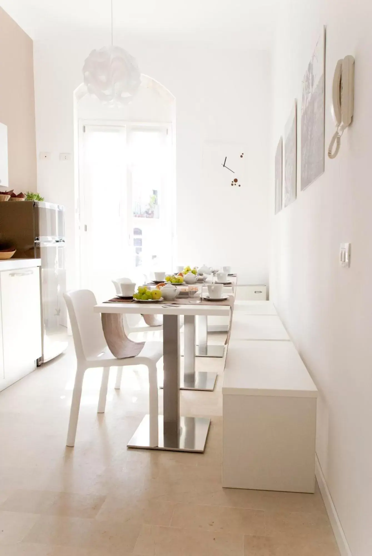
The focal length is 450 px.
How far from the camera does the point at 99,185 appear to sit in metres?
5.62

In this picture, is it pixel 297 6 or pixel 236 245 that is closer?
pixel 297 6

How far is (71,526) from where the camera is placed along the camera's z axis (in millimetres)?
1688

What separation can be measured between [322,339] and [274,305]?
93.6 inches

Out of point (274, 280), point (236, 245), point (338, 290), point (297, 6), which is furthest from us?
point (236, 245)

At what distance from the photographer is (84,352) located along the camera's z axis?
7.81ft

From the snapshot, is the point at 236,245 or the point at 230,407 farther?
the point at 236,245

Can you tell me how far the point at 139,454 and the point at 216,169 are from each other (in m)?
3.82

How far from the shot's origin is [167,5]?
4301mm

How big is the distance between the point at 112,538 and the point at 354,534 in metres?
0.84

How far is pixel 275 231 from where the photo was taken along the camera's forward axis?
14.4 ft

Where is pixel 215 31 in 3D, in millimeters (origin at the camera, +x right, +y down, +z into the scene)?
(322, -2671, 4855)

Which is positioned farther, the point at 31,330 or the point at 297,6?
the point at 31,330

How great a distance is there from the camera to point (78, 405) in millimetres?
2342

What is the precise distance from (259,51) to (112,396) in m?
4.27

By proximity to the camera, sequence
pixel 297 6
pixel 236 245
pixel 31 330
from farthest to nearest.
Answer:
pixel 236 245
pixel 31 330
pixel 297 6

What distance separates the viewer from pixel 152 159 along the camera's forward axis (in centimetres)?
568

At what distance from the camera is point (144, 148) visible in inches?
224

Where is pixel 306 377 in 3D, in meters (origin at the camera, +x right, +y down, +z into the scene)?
(0.54, 0.45, 2.02)

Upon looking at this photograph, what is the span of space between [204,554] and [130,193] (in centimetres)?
465

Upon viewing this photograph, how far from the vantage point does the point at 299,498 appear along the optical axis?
6.09 ft

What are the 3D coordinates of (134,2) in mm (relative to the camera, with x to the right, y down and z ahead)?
(-493, -2613, 4246)

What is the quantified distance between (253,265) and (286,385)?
11.6ft
